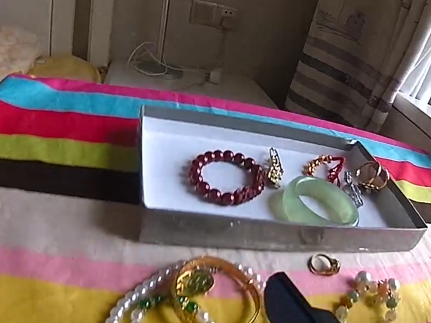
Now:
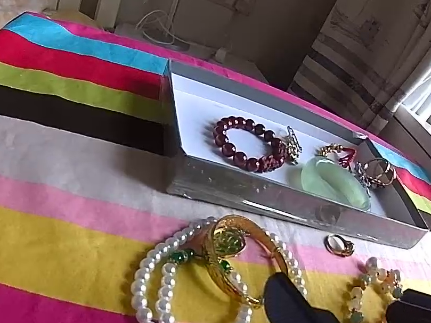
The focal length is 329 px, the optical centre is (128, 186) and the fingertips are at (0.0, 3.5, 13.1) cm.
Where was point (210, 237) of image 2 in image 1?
[177, 280]
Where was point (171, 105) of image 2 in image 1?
[140, 154]
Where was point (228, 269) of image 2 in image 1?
[196, 309]
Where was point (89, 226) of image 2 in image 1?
[65, 283]
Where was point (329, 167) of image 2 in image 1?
[313, 184]
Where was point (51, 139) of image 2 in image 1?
[33, 203]
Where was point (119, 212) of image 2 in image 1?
[93, 266]
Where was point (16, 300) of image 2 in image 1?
out of view
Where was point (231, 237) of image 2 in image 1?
[199, 277]
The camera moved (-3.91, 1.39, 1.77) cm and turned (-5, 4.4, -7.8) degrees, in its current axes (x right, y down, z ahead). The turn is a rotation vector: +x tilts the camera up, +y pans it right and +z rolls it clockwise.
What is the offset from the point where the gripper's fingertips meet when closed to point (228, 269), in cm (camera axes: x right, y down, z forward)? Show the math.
In image 1: (196, 309)
Lens distortion: significant, but it mostly cancels in the depth
With the camera's turn undone = (196, 309) rotated by (5, -4.4, 7.8) degrees = (154, 282)
Shift in x = 154 - 228 = -74 px
Pixels from centre = 154 - 128 = 26 px
Depth = (focal length * move right - pixels from centre * move ahead) / shift = (329 * (-3.91) - 26 * 1.77) / (-74) = (-1286.39 - 46.02) / (-74) = -1332.41 / (-74) = 18.0 cm
Right of the camera: about 5.8 cm
Down from the camera: about 4.8 cm
From the fingertips = (right, down, depth) - fingertips = (5.8, 4.8, 18.0) - (0.0, 3.5, 13.1) = (5.8, 1.3, 4.9) cm
Is that point where the fingertips would close? no
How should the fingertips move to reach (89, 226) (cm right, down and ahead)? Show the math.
In image 1: (65, 283)
Lens distortion: small
With the camera's turn undone = (65, 283) rotated by (5, -4.4, 7.8) degrees = (29, 243)
Shift in x = 29 - 89 = -60 px
Pixels from centre = 29 - 128 = -99 px
Depth = (focal length * move right - pixels from centre * move ahead) / shift = (329 * (-3.91) - (-99) * 1.77) / (-60) = (-1286.39 - (-175.23)) / (-60) = -1111.16 / (-60) = 18.5 cm
Right of the camera = (x - centre x) * depth / focal length = (89 - 128) * 18.5 / 329 = -2.2 cm
Down from the camera = (y - centre y) * depth / focal length = (226 - 186) * 18.5 / 329 = 2.2 cm
From the fingertips = (right, down, depth) - fingertips = (-2.2, 2.2, 18.5) - (0.0, 3.5, 13.1) = (-2.2, -1.3, 5.4) cm
Is that point where the fingertips would close? no
